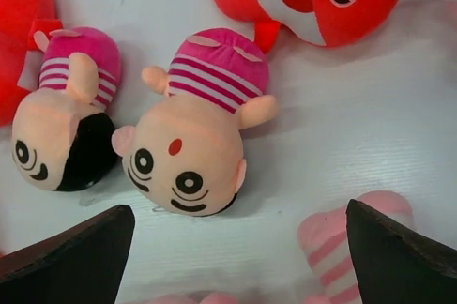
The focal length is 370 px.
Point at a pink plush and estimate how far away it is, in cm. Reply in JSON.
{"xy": [181, 154], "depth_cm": 29.5}
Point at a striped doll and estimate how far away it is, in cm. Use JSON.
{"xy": [63, 129], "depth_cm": 32.9}
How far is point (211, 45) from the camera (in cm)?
32.4
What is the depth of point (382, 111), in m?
0.35
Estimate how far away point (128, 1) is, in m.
0.44
